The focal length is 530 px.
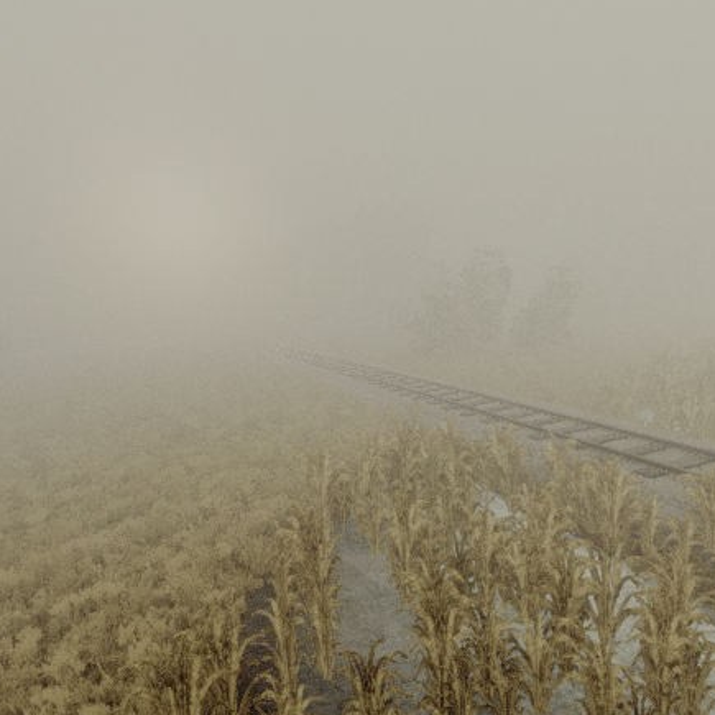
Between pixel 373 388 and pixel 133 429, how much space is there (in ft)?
34.9

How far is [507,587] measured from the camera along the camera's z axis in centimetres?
773

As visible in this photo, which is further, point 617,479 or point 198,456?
point 198,456

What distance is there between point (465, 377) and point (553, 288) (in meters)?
12.5

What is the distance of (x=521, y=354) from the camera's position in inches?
1326

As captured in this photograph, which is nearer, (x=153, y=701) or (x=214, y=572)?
(x=153, y=701)

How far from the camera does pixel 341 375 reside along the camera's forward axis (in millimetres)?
29990

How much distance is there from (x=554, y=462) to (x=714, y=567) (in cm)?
358

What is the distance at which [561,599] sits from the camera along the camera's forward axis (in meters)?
6.48

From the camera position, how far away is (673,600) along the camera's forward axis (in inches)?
256

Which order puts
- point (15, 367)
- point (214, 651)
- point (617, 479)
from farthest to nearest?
point (15, 367)
point (617, 479)
point (214, 651)

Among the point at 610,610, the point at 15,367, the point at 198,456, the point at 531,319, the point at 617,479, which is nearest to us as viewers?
the point at 610,610

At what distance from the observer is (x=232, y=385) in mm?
31195

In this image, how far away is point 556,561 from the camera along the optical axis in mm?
6889

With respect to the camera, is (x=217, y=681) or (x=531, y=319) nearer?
(x=217, y=681)

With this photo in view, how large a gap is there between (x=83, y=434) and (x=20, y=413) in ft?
29.0

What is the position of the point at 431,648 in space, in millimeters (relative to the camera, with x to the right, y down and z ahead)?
(847, 3335, 5868)

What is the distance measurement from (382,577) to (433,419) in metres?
9.50

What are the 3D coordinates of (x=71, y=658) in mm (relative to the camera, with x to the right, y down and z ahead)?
(-3972, 4198, 7241)

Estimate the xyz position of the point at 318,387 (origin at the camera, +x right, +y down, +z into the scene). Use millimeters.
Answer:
(-2002, 1580, 26913)

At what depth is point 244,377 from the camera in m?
34.5

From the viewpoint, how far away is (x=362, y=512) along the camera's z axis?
10249 millimetres
